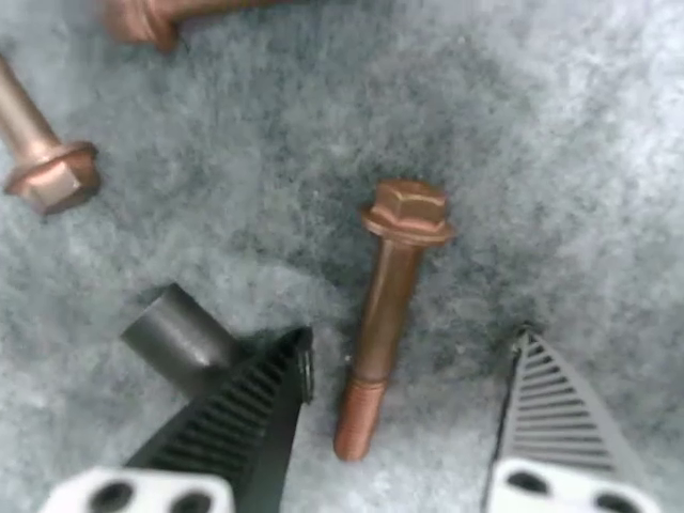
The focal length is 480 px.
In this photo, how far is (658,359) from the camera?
0.125 metres

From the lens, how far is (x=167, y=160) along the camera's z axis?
11.9 cm

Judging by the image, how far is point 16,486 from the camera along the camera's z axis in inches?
6.43

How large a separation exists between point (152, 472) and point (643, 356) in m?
0.119

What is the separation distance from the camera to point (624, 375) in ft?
0.417

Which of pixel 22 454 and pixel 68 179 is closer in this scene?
pixel 68 179

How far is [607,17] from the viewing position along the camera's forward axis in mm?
100

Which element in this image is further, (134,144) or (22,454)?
(22,454)

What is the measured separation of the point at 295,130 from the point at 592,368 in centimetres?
9.8

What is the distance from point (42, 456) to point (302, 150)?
134 millimetres

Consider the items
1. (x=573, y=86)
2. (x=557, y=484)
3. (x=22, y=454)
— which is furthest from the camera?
(x=22, y=454)

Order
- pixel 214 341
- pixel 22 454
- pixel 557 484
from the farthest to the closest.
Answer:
pixel 22 454
pixel 214 341
pixel 557 484

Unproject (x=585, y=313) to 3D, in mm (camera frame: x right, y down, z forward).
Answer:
(61, 14, 123)

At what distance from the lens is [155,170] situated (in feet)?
0.395

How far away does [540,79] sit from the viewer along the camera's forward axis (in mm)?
106

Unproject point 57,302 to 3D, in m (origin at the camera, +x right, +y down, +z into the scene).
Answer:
(-0.081, 0.013, 0.137)

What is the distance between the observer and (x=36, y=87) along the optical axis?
116 mm

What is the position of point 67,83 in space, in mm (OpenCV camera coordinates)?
(-65, -41, 115)

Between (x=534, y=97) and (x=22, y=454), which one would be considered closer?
(x=534, y=97)

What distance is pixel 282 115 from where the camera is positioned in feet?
0.372

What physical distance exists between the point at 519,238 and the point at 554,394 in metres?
0.039

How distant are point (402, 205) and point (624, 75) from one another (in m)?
0.055
